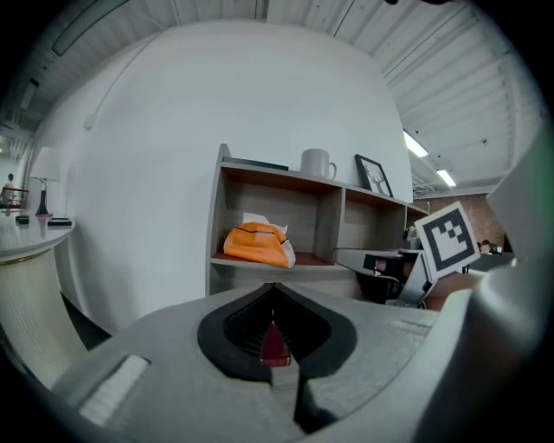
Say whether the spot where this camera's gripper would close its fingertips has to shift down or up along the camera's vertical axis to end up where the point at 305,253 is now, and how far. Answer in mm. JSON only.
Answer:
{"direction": "down", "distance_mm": 58}

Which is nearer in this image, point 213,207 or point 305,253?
point 213,207

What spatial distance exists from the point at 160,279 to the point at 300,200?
1.886ft

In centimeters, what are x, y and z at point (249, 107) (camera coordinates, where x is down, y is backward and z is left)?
(-42.5, -39.8, 9.9)

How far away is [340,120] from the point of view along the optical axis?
1.507 feet

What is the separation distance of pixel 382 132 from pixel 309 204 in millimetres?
618

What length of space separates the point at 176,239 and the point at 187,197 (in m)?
0.142

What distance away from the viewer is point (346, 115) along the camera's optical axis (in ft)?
1.527

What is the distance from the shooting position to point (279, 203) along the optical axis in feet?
1.381

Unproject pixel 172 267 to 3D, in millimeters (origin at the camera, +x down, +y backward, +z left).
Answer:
(163, -363, 352)

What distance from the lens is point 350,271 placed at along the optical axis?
1.532 ft

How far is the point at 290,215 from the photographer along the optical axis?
16.83 inches

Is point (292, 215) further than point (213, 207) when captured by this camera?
Yes

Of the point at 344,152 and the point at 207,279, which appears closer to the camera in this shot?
the point at 207,279

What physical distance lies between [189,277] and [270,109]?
674mm

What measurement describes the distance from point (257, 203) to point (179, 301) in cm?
45.5

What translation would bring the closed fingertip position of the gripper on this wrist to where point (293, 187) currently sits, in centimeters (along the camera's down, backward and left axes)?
(-15.2, -27.4, -4.3)

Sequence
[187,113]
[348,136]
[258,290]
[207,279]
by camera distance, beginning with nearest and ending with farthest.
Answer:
[258,290] < [207,279] < [187,113] < [348,136]

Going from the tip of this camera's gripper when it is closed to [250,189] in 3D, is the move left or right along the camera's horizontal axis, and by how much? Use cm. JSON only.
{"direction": "left", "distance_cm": 8.9}

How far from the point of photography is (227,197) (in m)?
0.372

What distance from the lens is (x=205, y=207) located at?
383mm

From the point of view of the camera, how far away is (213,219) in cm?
26.2

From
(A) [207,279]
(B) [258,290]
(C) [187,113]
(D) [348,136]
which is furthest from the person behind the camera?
(D) [348,136]

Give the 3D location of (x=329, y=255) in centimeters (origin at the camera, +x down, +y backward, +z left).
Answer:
(9.9, -34.2, -14.8)

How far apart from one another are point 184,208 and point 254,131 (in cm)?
35.1

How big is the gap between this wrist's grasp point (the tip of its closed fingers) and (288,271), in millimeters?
341

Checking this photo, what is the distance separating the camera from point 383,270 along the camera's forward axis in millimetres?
126
